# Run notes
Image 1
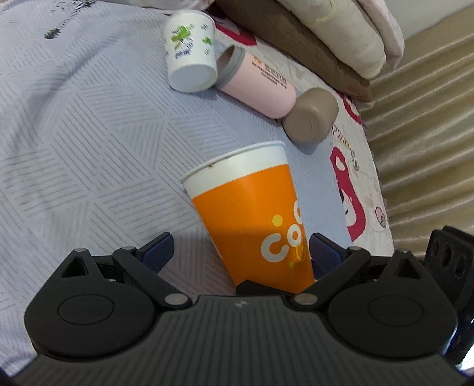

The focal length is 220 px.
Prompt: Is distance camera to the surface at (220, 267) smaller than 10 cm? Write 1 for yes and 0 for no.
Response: 0

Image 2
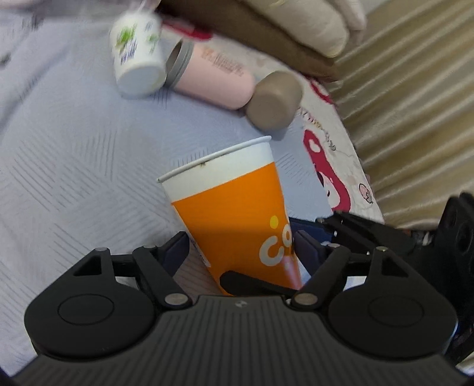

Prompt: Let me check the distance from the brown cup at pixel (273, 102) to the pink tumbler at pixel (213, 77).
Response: About 9.2 cm

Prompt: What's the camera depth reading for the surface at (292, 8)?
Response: About 40.0 cm

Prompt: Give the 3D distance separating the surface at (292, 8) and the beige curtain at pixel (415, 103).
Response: About 74.6 cm

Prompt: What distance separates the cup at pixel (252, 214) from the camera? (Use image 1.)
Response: About 13.4 cm

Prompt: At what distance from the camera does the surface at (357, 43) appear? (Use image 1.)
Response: About 45.1 cm

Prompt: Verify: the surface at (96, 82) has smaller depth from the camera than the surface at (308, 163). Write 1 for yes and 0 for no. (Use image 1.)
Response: 1

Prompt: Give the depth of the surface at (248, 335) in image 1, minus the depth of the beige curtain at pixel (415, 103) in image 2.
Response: -67.2 cm

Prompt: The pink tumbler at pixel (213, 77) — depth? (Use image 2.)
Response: About 23.5 cm

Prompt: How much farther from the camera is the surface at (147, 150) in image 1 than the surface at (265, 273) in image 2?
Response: 4.8 cm

